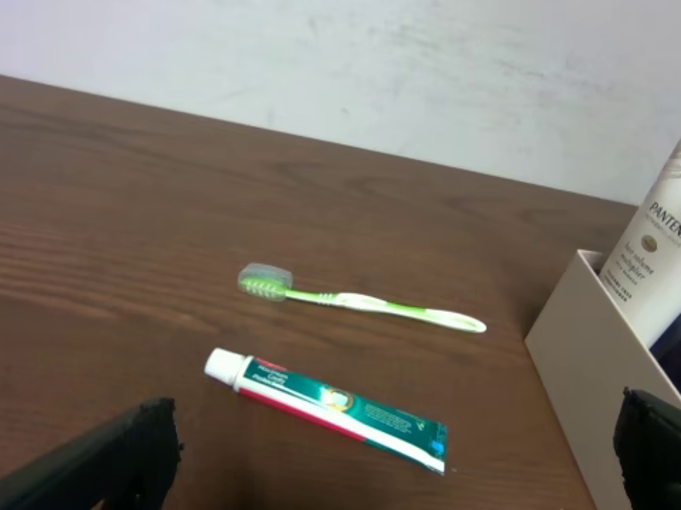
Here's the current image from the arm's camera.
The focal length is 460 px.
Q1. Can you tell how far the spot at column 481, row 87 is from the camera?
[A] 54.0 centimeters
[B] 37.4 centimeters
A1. A

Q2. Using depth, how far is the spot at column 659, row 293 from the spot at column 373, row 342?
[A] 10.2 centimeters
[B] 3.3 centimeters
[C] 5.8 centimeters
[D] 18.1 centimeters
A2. D

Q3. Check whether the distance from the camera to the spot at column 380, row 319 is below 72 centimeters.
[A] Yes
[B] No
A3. A

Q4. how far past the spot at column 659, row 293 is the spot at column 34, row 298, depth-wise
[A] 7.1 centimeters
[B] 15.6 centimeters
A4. A

